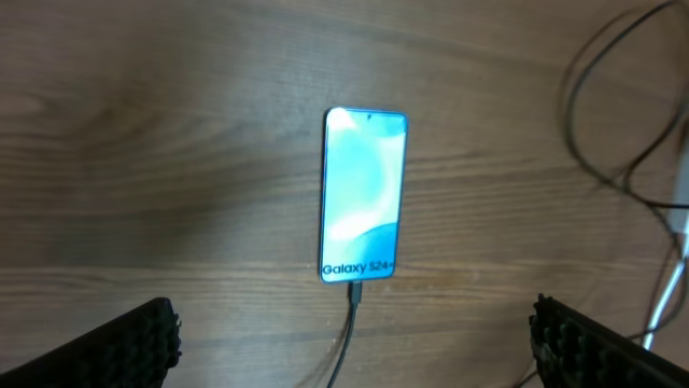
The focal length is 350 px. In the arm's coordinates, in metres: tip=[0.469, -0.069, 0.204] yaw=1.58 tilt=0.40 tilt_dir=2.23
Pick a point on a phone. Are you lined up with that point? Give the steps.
Phone: pixel (364, 149)
Going straight down, the gripper lands at: (261, 182)
Gap right in the image ≈ 0.087 m
Gap up in the image ≈ 0.026 m
Image right, in the arm's axes = (cos(yaw), sin(yaw)) = (cos(1.58), sin(1.58)) = (-0.009, 1.000)
Image up, in the arm's axes = (-sin(yaw), cos(yaw)) = (-1.000, -0.009)
Move = gap right × image right + gap up × image up = 0.087 × (-0.009, 1.000) + 0.026 × (-1.000, -0.009) = (-0.027, 0.087) m
Goal = tip + move = (0.469, -0.069) + (-0.027, 0.087) = (0.442, 0.018) m
Length of the move = √((-0.027)² + 0.087²) = 0.091 m
Lined up (within 0.02 m)? 0.091 ≥ 0.02, so no
